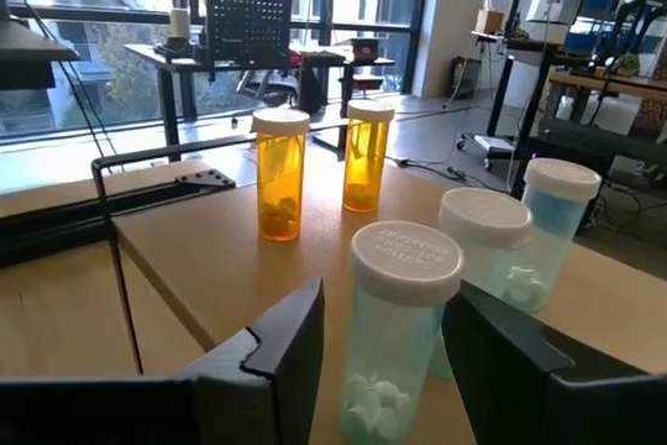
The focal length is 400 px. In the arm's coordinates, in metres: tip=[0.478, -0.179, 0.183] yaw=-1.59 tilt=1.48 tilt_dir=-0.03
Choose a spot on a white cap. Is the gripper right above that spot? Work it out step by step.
White cap: at (406, 257)
Going straight down, the gripper lands at: (389, 291)
Gap right in the picture ≈ 0.000 m
Gap up in the picture ≈ -0.015 m, after correcting for the viewing angle (in raw pixels, the point is above the landing spot)
Picture right, in the arm's axes = (cos(yaw), sin(yaw)) = (cos(-1.59), sin(-1.59)) = (-0.019, -1.000)
Picture up, in the arm's axes = (-sin(yaw), cos(yaw)) = (1.000, -0.019)
Move = gap right · picture right + gap up · picture up = 0.000 · (-0.019, -1.000) + (-0.015) · (1.000, -0.019) = (-0.015, 0.000) m
Goal = tip + move = (0.478, -0.179) + (-0.015, 0.000) = (0.463, -0.179) m
Length of the move = √((-0.015)² + 0.000²) = 0.015 m
Lined up (within 0.02 m)? 0.015 < 0.02, so yes
